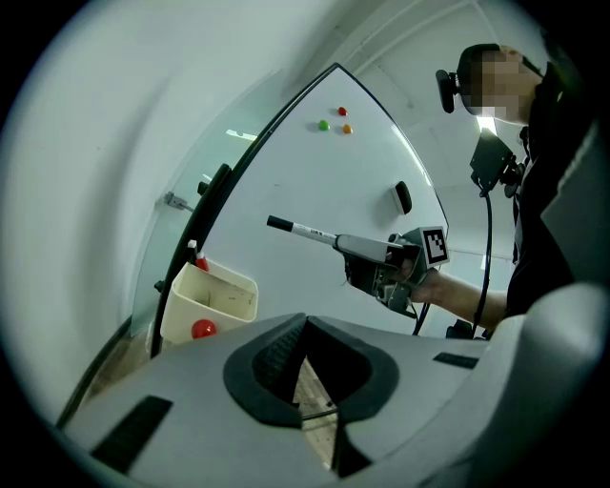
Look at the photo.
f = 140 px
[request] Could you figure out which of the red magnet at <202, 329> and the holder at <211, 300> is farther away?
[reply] The holder is further.
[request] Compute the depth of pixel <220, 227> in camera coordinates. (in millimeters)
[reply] I'd say 241 mm.
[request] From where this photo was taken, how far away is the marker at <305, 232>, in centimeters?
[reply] It's about 20.0 cm away.
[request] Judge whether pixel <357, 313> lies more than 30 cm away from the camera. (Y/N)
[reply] Y
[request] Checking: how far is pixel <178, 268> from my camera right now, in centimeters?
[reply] It's roughly 20.0 cm from the lens.
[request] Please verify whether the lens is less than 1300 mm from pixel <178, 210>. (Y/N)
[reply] Y
